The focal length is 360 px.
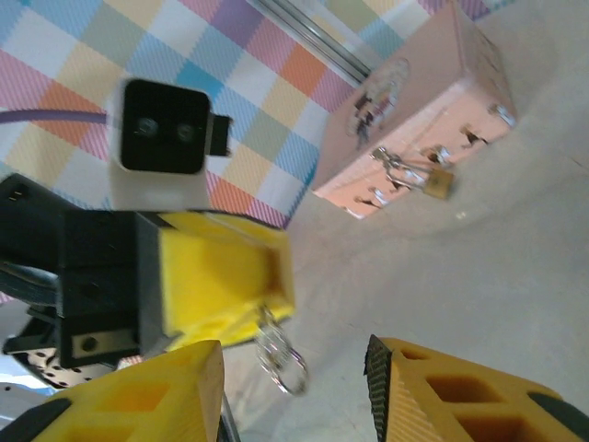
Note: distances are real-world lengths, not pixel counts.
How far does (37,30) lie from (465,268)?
0.80m

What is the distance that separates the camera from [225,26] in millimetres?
757

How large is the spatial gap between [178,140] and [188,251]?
81 millimetres

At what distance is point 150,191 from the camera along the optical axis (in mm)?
176

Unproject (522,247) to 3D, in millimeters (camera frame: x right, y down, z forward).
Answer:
(193, 21, 298)

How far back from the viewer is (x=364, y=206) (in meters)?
0.51

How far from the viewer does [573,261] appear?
259 mm

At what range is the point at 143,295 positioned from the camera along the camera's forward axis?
13.8cm

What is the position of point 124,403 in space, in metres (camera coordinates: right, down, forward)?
(-0.032, 0.036, 0.070)

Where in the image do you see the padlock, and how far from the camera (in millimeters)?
(438,182), 399 millimeters

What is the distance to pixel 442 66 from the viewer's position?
0.38 meters

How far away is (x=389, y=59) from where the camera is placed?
50.4 centimetres

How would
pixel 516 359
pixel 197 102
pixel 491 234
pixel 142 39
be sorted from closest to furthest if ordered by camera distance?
1. pixel 197 102
2. pixel 516 359
3. pixel 491 234
4. pixel 142 39

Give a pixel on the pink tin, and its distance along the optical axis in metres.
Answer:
(423, 93), 0.383 metres

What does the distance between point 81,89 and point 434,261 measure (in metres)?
0.69

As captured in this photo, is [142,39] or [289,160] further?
[289,160]

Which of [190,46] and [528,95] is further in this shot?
[190,46]

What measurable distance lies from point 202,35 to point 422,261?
2.118ft

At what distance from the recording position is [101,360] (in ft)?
0.51
